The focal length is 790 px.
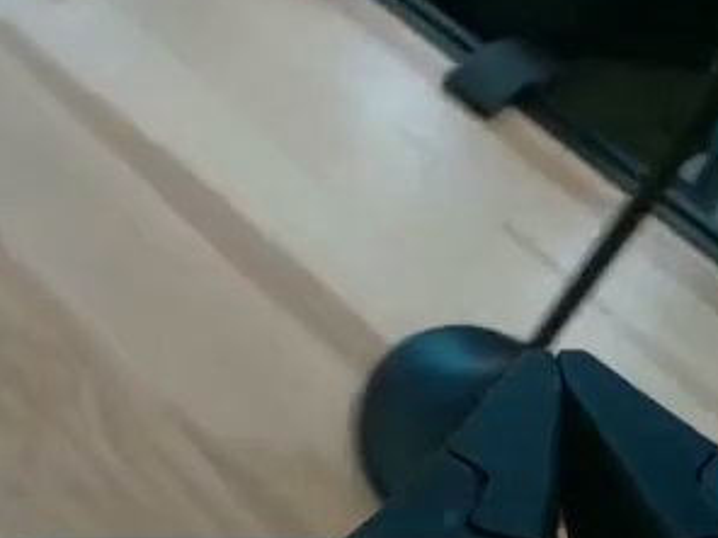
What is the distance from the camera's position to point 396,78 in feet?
1.093

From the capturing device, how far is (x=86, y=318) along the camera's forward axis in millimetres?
239

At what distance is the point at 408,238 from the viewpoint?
0.281 meters

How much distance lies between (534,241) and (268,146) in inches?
4.12

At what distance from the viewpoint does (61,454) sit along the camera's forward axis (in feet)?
0.703

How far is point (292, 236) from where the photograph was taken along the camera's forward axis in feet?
0.891

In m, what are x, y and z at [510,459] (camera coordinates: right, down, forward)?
(0.014, 0.018, 0.072)

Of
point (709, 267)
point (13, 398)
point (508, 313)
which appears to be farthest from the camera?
point (709, 267)

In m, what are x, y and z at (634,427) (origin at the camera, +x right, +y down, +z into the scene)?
(0.028, 0.016, 0.077)

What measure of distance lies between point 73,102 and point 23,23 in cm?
4.5

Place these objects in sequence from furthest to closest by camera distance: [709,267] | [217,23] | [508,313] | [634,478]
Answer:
[217,23]
[709,267]
[508,313]
[634,478]

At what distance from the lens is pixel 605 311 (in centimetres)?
27.8

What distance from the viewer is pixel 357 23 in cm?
35.0

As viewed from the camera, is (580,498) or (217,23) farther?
(217,23)

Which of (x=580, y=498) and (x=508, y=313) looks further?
(x=508, y=313)

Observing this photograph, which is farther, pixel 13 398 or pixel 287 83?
pixel 287 83

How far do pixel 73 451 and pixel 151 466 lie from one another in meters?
0.019

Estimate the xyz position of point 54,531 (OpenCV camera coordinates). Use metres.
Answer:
(-0.071, 0.063, 0.203)

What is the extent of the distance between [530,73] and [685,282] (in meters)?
0.116

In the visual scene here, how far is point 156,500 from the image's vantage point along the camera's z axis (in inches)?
8.32

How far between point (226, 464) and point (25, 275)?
8.2 cm

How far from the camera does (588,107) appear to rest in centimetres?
34.6

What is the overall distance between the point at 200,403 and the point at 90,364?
31 millimetres
